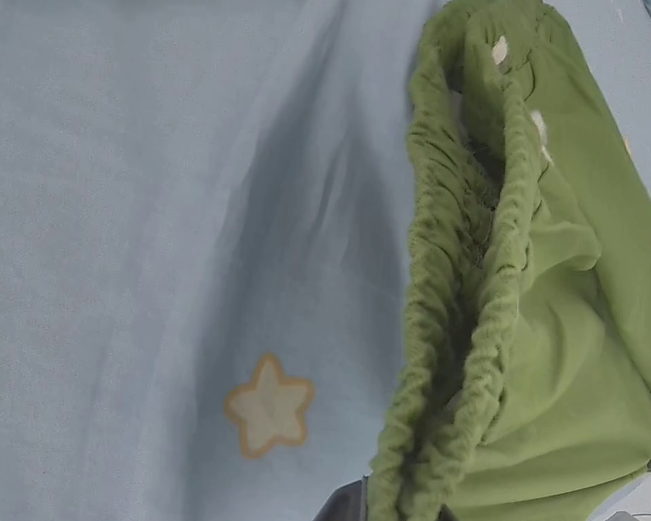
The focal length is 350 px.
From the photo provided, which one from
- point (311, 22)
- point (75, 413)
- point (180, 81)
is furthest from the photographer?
point (311, 22)

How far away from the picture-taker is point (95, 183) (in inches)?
3.90

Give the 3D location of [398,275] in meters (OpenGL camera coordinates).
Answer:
(0.032, -0.006, -0.150)

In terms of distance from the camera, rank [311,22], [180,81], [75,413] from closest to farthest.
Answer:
[75,413] → [180,81] → [311,22]

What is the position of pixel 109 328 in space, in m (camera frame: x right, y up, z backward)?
(-0.066, -0.019, -0.098)

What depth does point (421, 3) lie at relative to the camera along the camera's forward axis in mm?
158

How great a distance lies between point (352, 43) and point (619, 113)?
1.126 ft

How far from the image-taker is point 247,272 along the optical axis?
0.395 feet

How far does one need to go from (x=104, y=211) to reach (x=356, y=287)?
9.3 cm

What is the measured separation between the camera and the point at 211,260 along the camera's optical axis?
11.4 cm

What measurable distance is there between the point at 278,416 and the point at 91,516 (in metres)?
0.075

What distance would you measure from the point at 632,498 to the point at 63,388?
29.29 inches

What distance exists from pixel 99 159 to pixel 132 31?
4.6cm

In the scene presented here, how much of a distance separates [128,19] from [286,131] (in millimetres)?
69

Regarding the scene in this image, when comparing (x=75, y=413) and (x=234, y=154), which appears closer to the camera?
(x=75, y=413)

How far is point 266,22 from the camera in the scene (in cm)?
12.4

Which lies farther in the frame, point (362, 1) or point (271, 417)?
point (362, 1)

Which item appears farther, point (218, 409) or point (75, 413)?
point (218, 409)

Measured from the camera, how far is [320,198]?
0.134 m

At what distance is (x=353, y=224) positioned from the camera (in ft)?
0.458

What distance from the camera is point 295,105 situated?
12.9 centimetres

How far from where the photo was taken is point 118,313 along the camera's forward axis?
100 millimetres

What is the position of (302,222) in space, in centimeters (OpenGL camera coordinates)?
(-0.8, 1.4, -13.0)
